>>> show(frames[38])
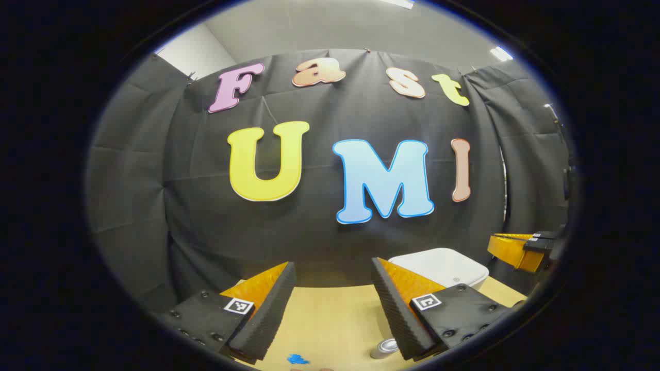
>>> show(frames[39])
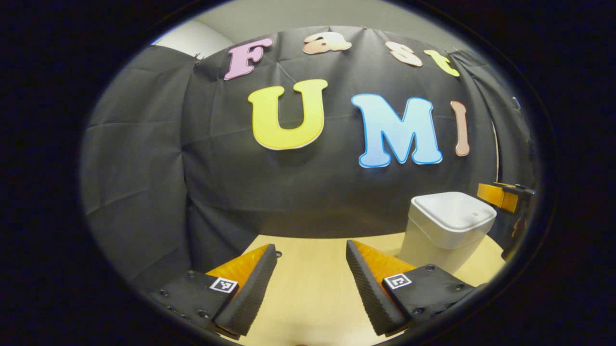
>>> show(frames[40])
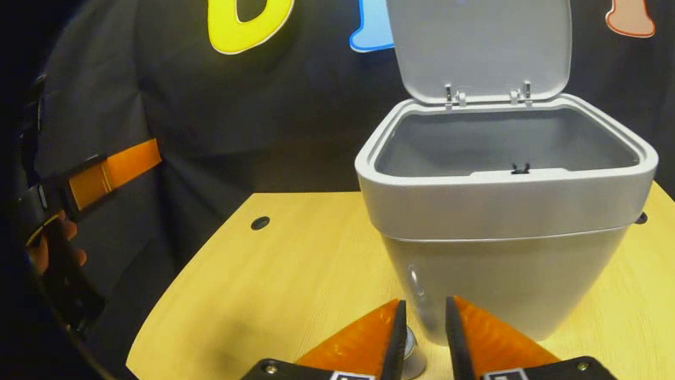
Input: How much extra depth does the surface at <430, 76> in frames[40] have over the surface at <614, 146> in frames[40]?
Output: 5.7 inches
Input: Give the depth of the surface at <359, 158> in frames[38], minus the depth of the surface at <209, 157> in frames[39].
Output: -4.3 inches
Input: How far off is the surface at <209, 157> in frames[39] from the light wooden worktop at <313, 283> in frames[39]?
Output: 32.6 inches
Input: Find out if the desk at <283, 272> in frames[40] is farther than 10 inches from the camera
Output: yes
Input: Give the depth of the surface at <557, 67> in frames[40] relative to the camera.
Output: 7.3 inches
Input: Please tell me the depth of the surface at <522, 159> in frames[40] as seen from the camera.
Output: 10.8 inches
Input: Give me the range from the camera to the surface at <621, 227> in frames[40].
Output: 3.7 inches
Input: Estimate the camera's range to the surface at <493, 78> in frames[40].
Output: 9.2 inches
